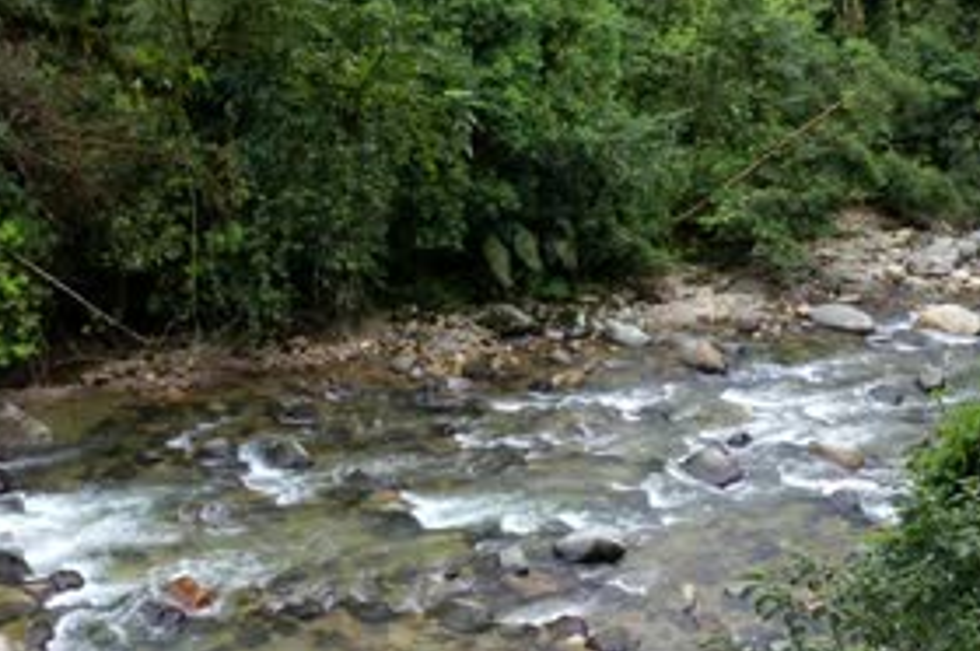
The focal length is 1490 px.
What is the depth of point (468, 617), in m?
7.65
